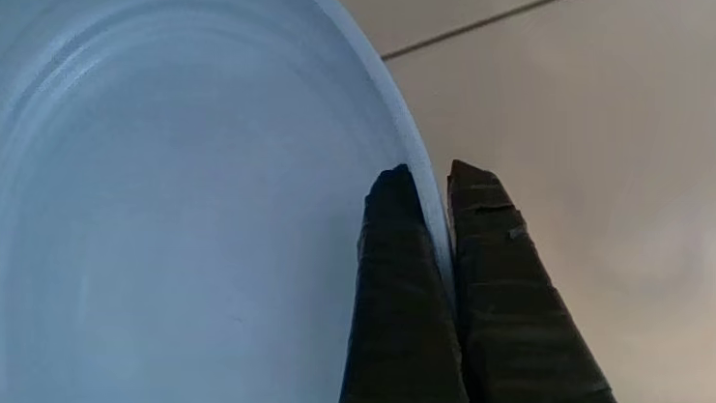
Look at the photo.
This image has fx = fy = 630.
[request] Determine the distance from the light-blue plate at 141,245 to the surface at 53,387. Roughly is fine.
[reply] 6 centimeters
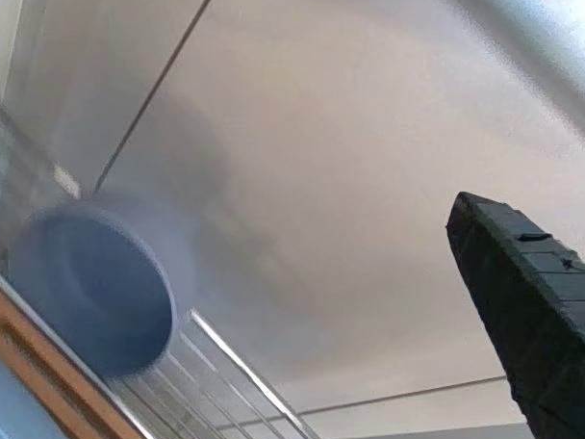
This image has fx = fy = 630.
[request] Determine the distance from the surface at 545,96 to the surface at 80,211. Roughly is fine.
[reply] 22 centimeters
